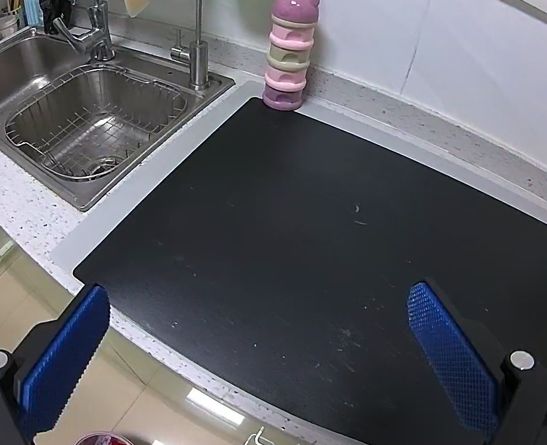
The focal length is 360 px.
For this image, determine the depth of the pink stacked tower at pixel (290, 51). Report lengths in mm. ~533 mm
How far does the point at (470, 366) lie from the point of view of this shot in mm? ~74 mm
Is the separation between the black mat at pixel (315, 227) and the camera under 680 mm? Yes
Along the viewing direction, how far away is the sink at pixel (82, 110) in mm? ~705 mm
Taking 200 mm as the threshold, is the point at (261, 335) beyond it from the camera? Yes
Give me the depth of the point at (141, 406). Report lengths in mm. ~979 mm
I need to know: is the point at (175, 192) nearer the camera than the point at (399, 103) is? Yes
